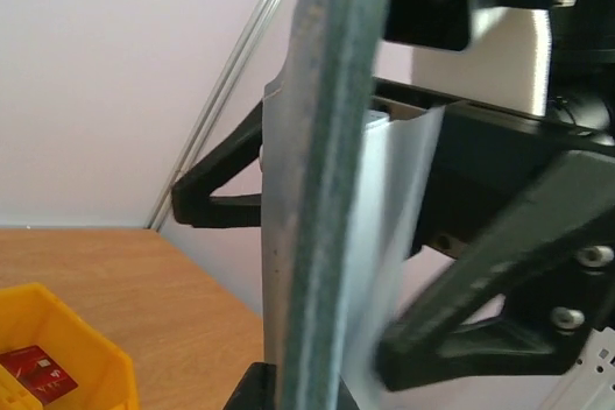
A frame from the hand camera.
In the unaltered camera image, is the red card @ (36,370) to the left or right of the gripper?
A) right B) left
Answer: B) left
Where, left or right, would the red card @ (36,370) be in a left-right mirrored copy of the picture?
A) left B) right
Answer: B) right
